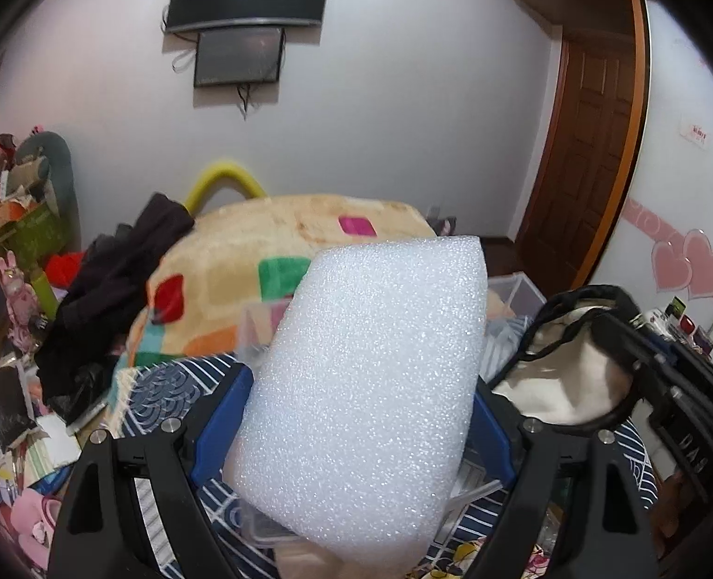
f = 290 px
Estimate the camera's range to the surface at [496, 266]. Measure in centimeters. 189.3 centimeters.
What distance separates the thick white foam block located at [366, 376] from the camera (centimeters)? 9.4 centimeters.
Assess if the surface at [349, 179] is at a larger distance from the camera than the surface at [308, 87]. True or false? True.
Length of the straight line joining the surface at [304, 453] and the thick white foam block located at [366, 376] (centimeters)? 3.4 centimeters.
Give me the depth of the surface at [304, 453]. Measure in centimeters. 8.1 centimeters.
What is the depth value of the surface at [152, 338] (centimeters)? 39.3 centimeters.
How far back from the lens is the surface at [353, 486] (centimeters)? 7.2 centimeters.
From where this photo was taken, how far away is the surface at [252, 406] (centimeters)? 9.6 centimeters.
